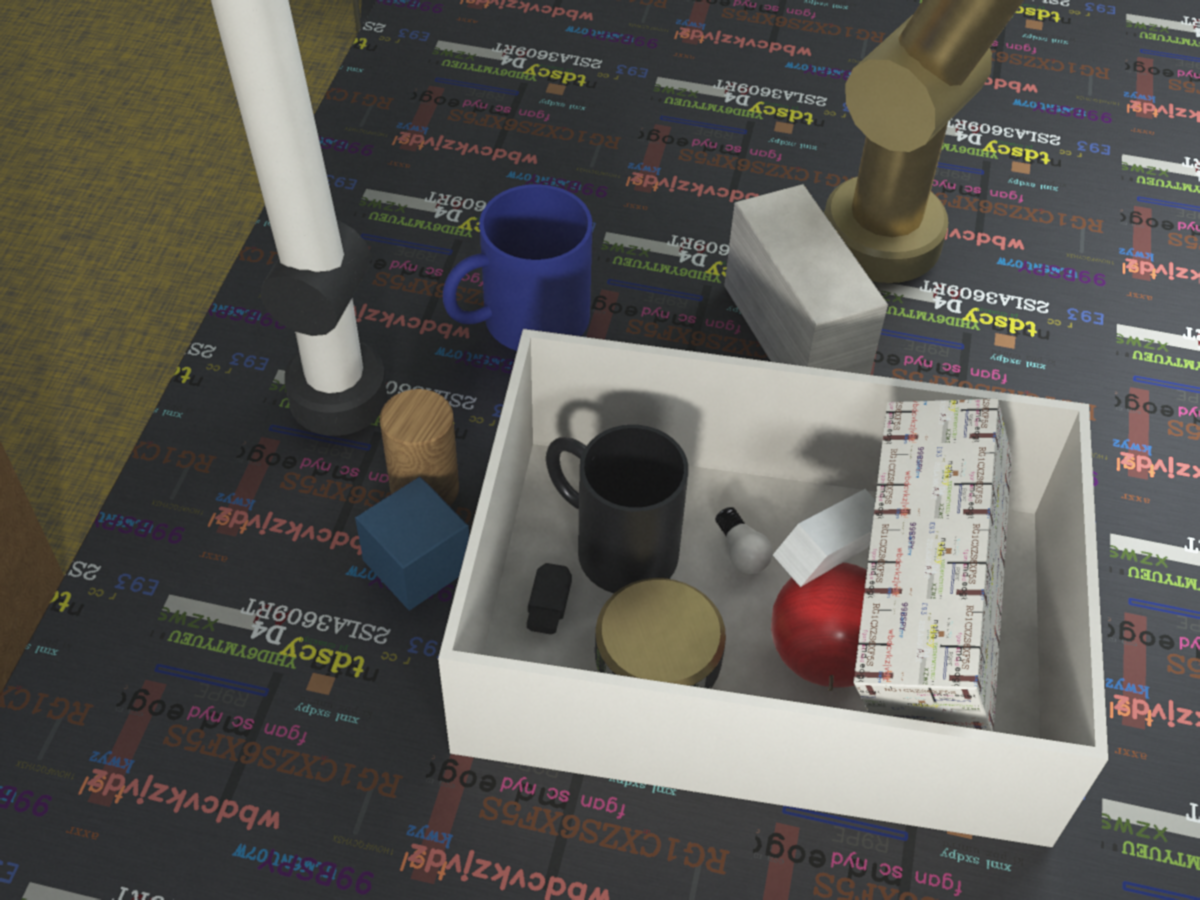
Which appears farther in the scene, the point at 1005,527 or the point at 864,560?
the point at 864,560

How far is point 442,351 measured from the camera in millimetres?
1172

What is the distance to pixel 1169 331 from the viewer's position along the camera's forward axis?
1.202 metres

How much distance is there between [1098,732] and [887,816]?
0.151 meters

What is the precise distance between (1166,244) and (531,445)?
573 millimetres

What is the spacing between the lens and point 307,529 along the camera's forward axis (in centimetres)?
106.7

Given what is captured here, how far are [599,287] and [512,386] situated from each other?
0.810ft

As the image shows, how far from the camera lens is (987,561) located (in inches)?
34.56

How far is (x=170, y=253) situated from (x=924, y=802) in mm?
1942

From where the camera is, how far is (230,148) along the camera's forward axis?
270.0 centimetres

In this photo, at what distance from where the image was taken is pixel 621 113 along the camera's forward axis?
4.432 ft

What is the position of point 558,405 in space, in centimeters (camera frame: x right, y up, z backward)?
(-3.0, 3.2, -107.4)

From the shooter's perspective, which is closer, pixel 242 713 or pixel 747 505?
pixel 242 713

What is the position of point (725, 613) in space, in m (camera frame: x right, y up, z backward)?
(0.086, -0.111, -1.028)

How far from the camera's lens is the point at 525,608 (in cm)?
102.7

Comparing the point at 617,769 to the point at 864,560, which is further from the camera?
the point at 864,560

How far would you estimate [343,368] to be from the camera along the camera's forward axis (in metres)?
1.083
